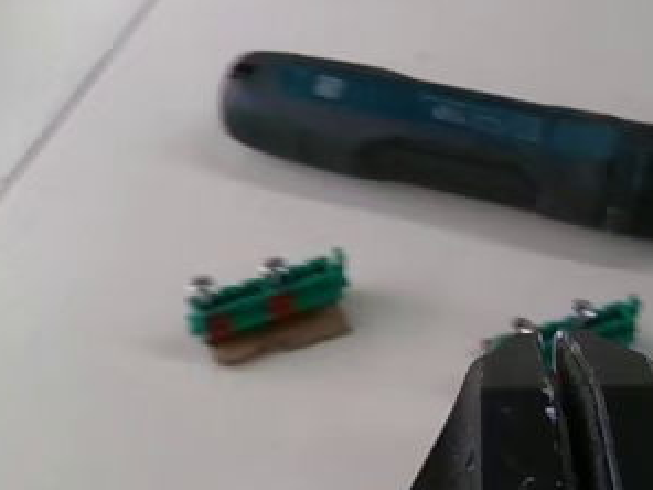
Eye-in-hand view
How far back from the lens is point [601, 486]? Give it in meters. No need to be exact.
0.06 m.
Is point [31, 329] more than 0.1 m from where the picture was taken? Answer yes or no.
Yes.
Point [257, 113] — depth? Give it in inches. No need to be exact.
12 in.
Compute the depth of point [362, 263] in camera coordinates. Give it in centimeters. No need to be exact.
29 cm.
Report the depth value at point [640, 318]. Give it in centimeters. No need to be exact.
27 cm.
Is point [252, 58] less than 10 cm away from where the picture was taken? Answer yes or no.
No.
